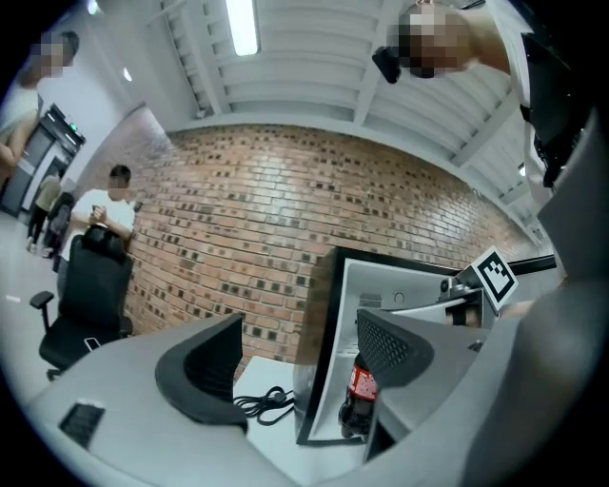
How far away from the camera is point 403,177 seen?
1.027 meters

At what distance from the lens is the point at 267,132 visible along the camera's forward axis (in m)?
1.109

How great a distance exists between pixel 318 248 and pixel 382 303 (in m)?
0.433

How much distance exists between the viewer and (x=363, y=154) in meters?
1.071

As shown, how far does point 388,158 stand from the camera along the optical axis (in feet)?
3.575

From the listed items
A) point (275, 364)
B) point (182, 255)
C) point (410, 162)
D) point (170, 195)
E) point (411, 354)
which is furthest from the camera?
point (410, 162)

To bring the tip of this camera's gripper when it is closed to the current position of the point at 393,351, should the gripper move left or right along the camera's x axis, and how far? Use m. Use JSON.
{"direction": "right", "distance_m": 0.034}

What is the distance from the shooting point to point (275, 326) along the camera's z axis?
657 millimetres

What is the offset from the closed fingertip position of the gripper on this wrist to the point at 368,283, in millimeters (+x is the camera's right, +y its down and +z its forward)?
(223, 97, 348)

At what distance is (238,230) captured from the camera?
2.647ft

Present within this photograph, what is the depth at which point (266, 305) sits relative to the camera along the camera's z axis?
0.689 meters

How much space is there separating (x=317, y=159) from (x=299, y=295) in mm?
966

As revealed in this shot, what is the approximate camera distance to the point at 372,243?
81.8 cm

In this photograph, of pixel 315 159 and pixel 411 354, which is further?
pixel 315 159

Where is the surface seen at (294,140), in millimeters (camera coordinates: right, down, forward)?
(-62, -858, 1082)

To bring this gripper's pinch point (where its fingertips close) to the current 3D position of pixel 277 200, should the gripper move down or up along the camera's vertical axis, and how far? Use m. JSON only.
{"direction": "up", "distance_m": 0.307}

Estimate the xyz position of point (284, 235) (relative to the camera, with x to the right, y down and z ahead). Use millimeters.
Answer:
(-96, -29, 809)

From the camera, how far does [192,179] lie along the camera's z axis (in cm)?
92.3

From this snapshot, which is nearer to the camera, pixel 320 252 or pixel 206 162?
pixel 320 252

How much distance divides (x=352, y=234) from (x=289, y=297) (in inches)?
19.92

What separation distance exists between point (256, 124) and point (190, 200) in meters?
0.979

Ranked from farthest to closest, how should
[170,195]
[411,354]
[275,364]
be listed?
[170,195]
[275,364]
[411,354]

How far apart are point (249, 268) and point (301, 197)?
0.532 metres

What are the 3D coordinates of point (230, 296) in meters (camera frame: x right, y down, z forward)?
(-0.379, 0.299, 0.694)

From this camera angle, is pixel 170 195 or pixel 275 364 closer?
pixel 275 364

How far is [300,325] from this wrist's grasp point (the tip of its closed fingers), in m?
0.672

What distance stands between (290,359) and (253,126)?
1832 mm
